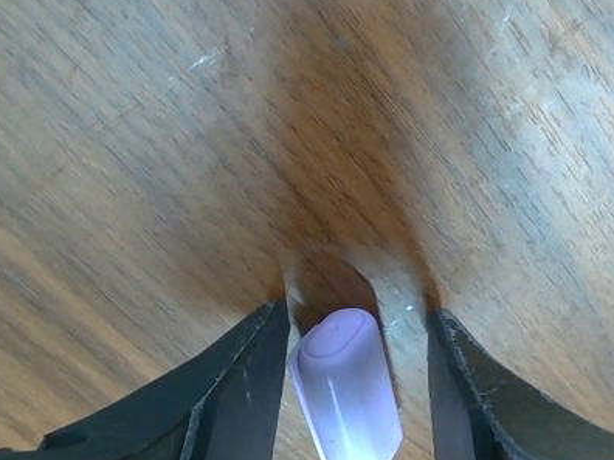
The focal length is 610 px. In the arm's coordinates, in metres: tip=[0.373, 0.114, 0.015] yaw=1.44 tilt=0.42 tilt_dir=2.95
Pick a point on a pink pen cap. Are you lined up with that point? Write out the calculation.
Pink pen cap: at (338, 366)
Spot straight below the gripper: (354, 320)
Offset right in the image ≈ -0.003 m
Offset up in the image ≈ 0.000 m
Image right, in the arm's axes = (cos(yaw), sin(yaw)) = (cos(1.44), sin(1.44)) = (0.130, 0.991)
Image up, in the arm's axes = (-sin(yaw), cos(yaw)) = (-0.991, 0.130)
Move = offset right × image right + offset up × image up = -0.003 × (0.130, 0.991) + 0.000 × (-0.991, 0.130) = (0.000, -0.003) m
Target = tip + move = (0.373, 0.114) + (0.000, -0.003) = (0.373, 0.111) m
Distance to move = √(0.000² + (-0.003)²) = 0.003 m
Lined up (within 0.02 m)? 0.003 < 0.02, so yes
